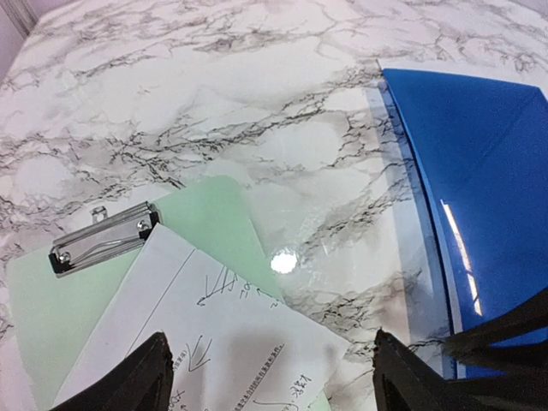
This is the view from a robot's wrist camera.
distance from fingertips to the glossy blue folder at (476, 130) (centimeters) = 26.9
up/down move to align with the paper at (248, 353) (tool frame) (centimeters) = 6.9 down
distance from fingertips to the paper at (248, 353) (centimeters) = 8.5
